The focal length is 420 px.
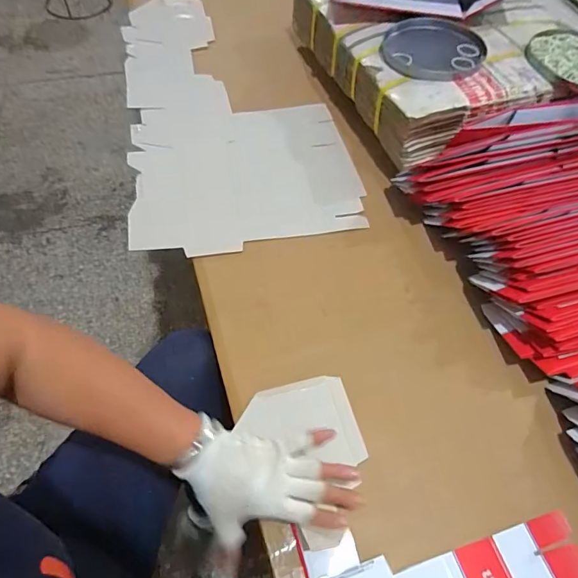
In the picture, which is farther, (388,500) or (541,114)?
(541,114)

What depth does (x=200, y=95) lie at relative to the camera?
0.90m

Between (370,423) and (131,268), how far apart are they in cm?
127.5

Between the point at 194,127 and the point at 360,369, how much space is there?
56.6 centimetres

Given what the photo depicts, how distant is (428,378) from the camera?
1.729ft

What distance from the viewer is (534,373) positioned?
53.7 cm

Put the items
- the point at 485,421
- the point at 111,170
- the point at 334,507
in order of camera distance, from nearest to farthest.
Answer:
the point at 334,507, the point at 485,421, the point at 111,170

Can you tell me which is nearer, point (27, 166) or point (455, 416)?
point (455, 416)

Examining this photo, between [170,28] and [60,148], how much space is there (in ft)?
3.89

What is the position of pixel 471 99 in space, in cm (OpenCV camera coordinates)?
(28.3, -28.9, 67.7)

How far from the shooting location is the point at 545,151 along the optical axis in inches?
26.05

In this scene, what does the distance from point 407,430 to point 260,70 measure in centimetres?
89.1

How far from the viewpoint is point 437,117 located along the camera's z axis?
0.67 m

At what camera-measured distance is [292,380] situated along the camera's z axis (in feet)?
1.70

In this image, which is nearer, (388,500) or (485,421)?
(388,500)

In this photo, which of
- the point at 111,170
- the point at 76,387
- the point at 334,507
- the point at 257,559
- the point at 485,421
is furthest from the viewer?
the point at 111,170

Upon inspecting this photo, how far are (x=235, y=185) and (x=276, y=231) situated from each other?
12.9 centimetres

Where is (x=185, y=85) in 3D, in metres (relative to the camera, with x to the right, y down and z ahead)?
(-0.210, -0.410, 0.918)

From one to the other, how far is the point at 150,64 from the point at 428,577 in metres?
1.07

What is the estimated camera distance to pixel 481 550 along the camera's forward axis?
1.353ft

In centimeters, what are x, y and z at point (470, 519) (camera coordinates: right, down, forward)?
(19.8, 25.2, 42.9)

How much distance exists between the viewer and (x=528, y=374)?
538 mm

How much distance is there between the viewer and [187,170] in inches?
29.80
